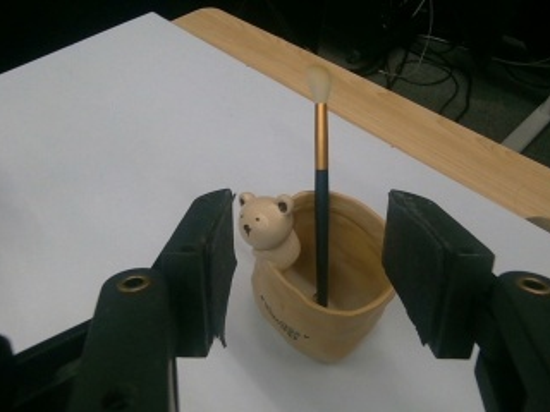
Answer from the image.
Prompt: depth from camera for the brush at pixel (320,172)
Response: 20.5 cm

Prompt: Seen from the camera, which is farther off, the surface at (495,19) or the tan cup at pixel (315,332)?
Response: The surface at (495,19)

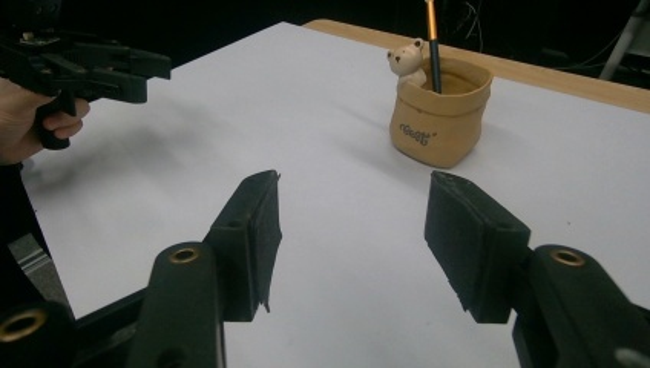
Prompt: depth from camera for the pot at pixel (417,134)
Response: 29.6 cm

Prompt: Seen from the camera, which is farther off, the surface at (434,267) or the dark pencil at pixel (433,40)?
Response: The dark pencil at pixel (433,40)

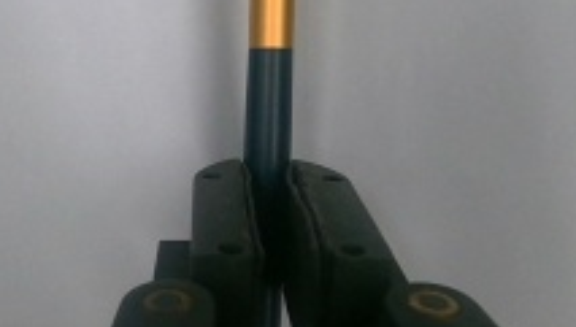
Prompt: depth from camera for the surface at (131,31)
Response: 11.2 cm

